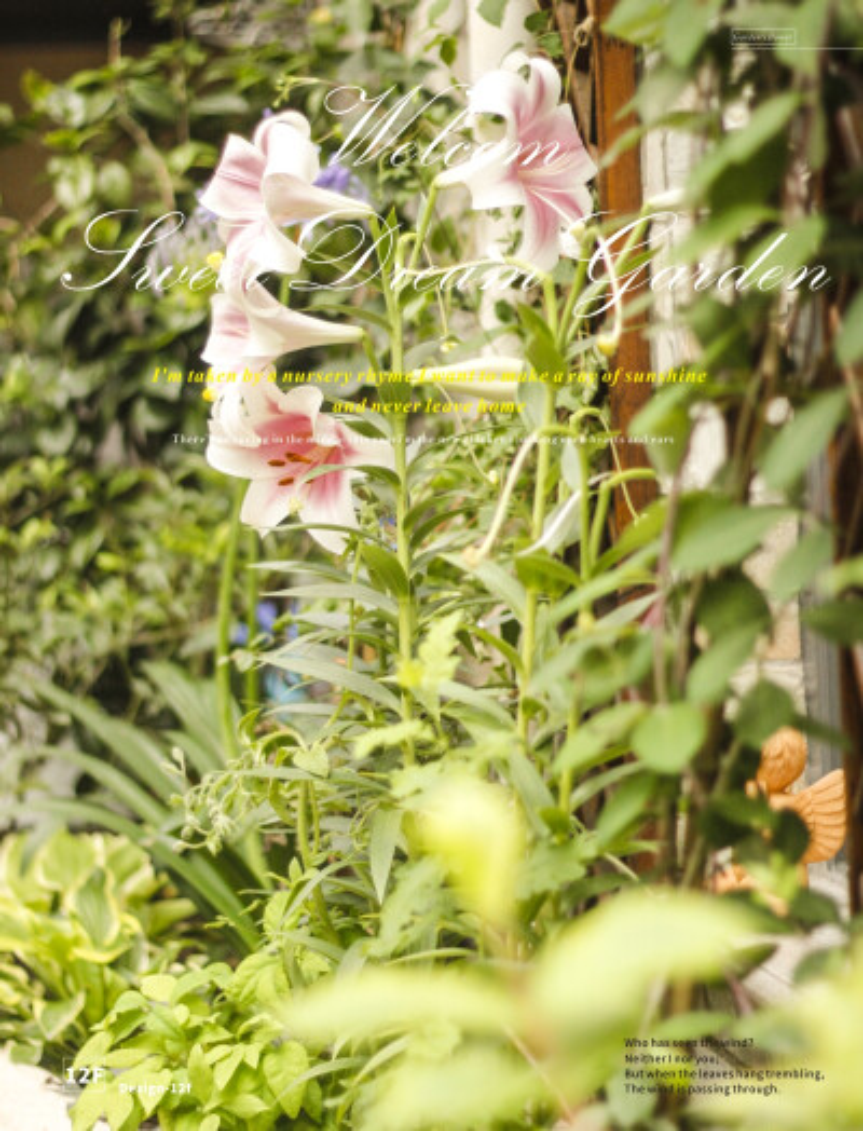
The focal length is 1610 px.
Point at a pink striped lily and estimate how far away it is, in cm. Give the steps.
Location: (529, 156)
Endpoints: (512, 55), (549, 270)
Size in pixels = sqrt((549 - 512)**2 + (270 - 55)**2) = 218 px
Physical size ~ 18.0 cm
Depth = focal length * physical size / size in pixels = 1610 * 18.0 / 218 = 132.9 cm
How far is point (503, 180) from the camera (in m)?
1.31
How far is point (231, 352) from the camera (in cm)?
131.8
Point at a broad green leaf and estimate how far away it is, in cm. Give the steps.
Location: (398, 1004)
Endpoints: (283, 1009), (512, 998)
Size in pixels = sqrt((512 - 283)**2 + (1009 - 998)**2) = 229 px
Physical size ~ 10.8 cm
Depth = focal length * physical size / size in pixels = 1610 * 10.8 / 229 = 75.9 cm
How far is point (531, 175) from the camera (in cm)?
134.1
